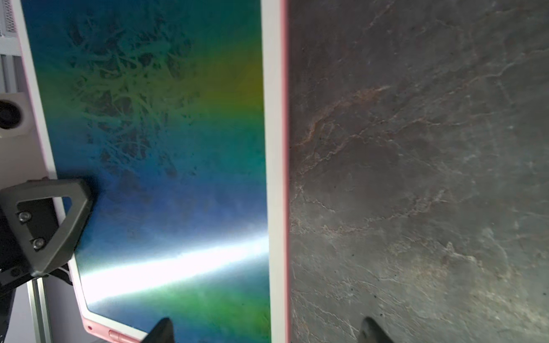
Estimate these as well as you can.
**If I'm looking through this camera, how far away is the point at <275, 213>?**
0.126 meters

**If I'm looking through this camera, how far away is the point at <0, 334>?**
0.234 meters

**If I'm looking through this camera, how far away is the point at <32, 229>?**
0.186 meters

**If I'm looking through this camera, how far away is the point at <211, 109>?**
0.131 meters

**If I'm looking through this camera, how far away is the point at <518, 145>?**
0.154 meters

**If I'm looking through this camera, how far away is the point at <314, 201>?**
0.311 meters

